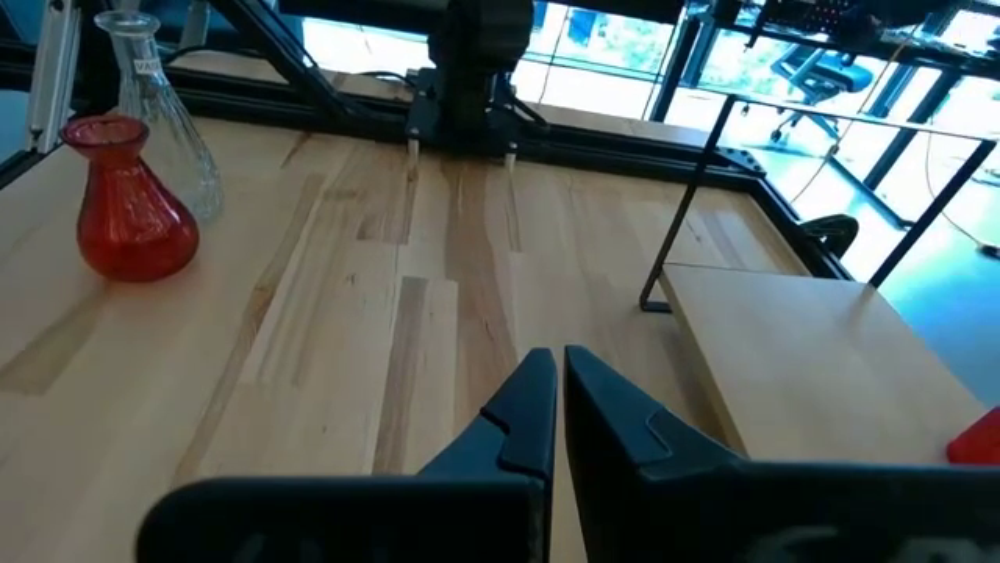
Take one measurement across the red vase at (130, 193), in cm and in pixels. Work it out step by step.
Real size ≈ 10.7 cm
Endpoints: (119, 115), (144, 281)
Size in the image = sqrt((144 - 119)^2 + (281 - 115)^2) = 168 px
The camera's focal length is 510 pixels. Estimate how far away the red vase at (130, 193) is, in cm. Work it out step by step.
Distance from the camera = focal length * real size / size in the image = 510 * 10.7 / 168 = 32.5 cm
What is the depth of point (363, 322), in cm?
36.0
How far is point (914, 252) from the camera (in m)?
2.494
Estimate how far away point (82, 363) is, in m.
0.295
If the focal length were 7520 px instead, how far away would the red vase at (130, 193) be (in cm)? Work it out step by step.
Distance from the camera = focal length * real size / size in the image = 7520 * 10.7 / 168 = 479.0 cm
